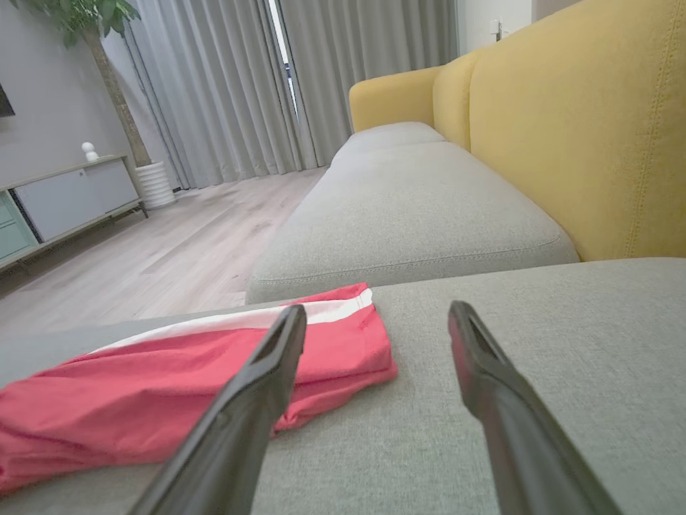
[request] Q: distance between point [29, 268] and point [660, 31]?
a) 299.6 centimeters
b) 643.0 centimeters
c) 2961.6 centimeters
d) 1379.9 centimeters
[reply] a) 299.6 centimeters
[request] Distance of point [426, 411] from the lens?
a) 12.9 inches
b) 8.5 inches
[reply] b) 8.5 inches
